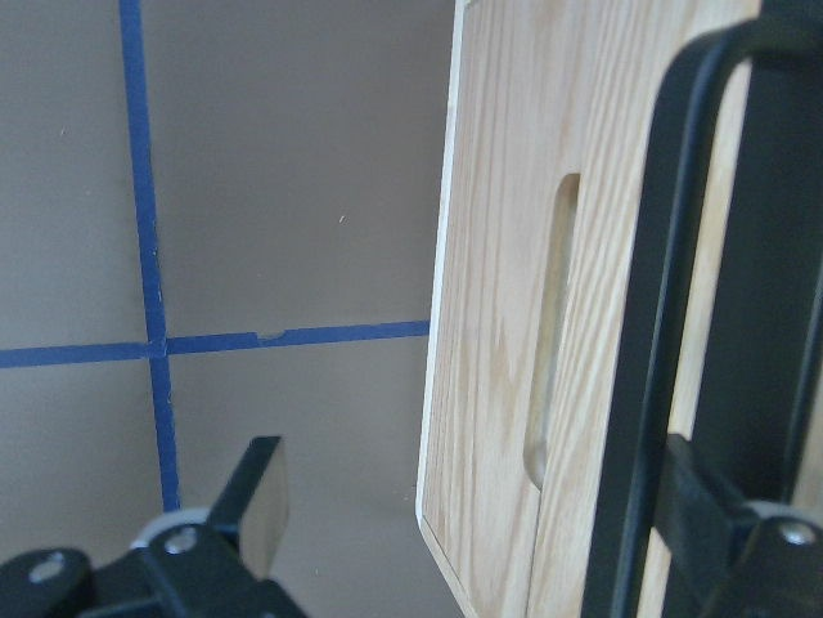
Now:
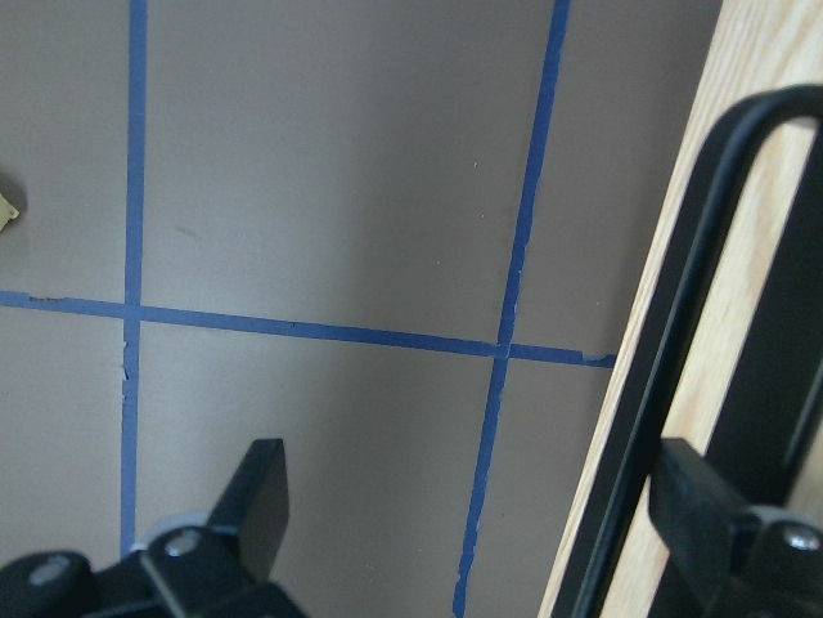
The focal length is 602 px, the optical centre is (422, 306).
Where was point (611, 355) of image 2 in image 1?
[294, 330]
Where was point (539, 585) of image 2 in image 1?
hidden
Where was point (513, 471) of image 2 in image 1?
[209, 484]
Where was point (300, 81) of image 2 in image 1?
out of view
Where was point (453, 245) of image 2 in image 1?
[59, 232]
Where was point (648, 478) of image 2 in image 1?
on the gripper
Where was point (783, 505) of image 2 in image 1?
moved
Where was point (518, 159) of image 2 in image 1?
[117, 119]
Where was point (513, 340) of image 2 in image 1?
[168, 334]
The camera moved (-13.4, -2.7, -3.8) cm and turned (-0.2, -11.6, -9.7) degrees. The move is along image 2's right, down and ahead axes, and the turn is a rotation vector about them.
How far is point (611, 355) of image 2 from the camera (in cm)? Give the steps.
In image 1: (294, 330)
Lens distortion: small
Corrected for the turn = (294, 330) rotated by (0.2, 11.6, 9.7) degrees = (415, 316)
Parallax in x = 415 - 611 = -196 px
Pixels from centre = 415 - 422 = -7 px
Depth = (focal length · move right - pixels from centre · move ahead) / parallax = (602 · (-13.4) - (-7) · (-3.8)) / (-196) = (-8066.8 - 26.6) / (-196) = -8093.4 / (-196) = 41.3 cm
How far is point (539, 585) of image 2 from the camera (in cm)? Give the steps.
In image 1: hidden, so can't triangulate
Estimated depth ≈ 44.8 cm
